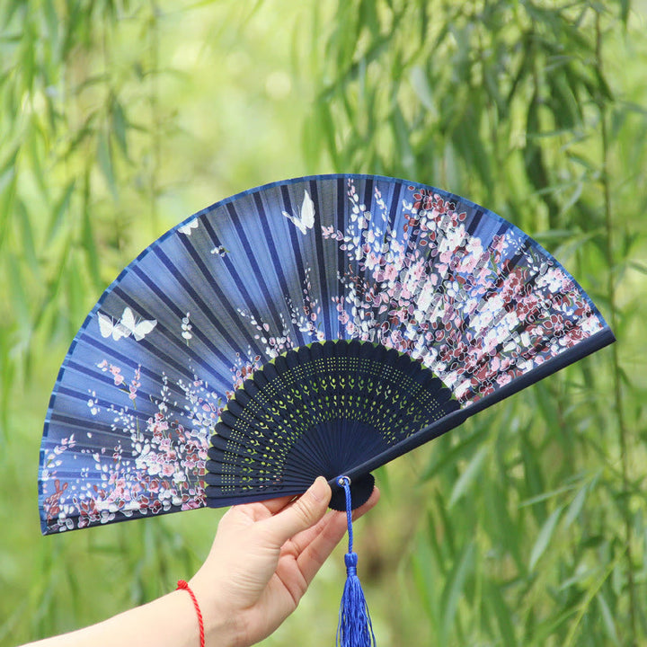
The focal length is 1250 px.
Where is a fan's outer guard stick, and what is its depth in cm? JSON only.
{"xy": [484, 403], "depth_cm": 77.1}
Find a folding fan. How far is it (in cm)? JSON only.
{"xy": [299, 346], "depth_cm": 80.3}
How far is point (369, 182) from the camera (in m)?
0.796
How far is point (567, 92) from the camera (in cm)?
98.0
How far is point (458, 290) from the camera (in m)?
0.802
